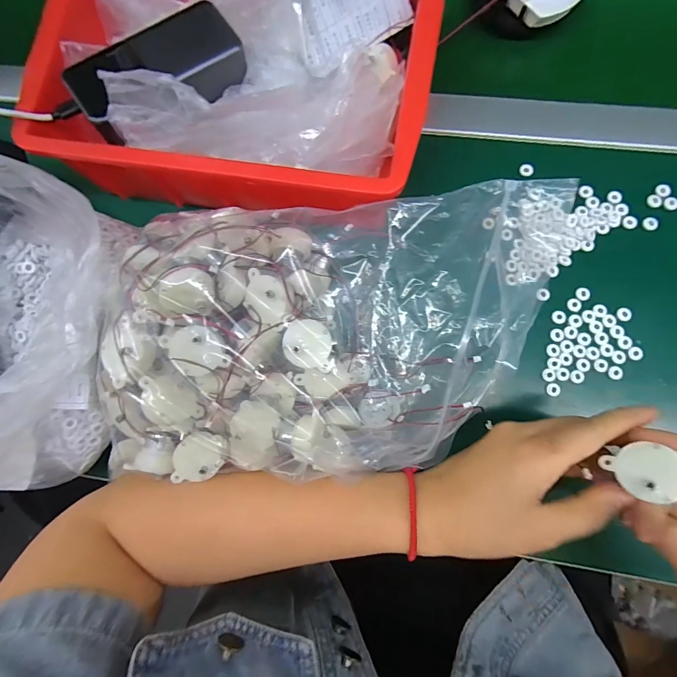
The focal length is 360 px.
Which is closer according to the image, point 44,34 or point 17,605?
point 17,605

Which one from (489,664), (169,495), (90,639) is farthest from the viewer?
(489,664)

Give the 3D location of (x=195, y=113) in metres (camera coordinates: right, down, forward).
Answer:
(-0.086, -0.135, 0.218)

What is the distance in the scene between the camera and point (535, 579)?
0.345 meters

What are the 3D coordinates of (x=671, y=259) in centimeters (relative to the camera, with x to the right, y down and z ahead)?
(28.1, -6.7, 30.6)

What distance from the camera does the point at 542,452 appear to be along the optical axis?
21.0 cm

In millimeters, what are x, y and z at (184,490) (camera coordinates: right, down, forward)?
(-108, 106, 254)

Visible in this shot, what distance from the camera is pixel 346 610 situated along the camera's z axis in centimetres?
29.2

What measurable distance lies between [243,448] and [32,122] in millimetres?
283

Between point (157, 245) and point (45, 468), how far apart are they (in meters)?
0.191

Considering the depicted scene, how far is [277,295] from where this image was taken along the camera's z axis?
0.776 feet

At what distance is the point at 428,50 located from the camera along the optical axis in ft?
0.815

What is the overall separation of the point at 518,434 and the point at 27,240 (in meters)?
0.395

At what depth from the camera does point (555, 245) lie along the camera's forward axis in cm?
30.3

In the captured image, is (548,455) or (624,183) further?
(624,183)

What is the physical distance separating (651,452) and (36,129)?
46.0cm

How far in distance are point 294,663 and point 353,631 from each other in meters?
0.073

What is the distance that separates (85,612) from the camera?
0.641 feet

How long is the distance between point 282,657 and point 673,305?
390 mm

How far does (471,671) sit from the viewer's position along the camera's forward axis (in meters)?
0.260

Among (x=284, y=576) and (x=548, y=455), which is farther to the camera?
(x=284, y=576)

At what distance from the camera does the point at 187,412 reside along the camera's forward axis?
0.237m

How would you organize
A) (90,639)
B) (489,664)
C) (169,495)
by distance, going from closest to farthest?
1. (90,639)
2. (169,495)
3. (489,664)
